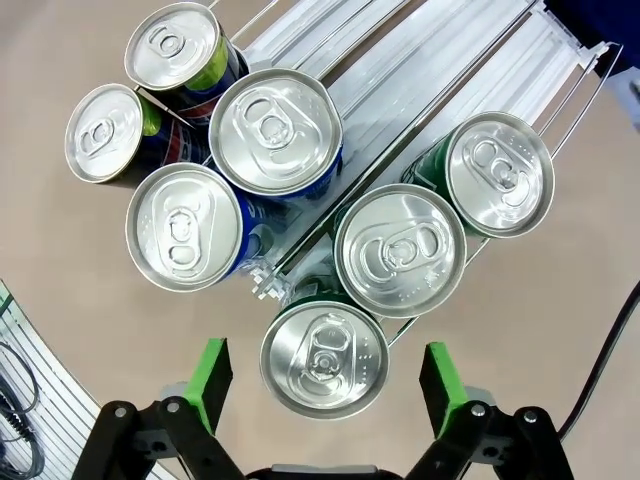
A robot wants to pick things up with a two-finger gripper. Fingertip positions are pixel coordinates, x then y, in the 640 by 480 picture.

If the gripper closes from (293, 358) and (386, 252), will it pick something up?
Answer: No

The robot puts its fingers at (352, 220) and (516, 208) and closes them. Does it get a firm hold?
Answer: No

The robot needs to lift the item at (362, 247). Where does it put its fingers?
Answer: [[305, 236], [466, 269]]

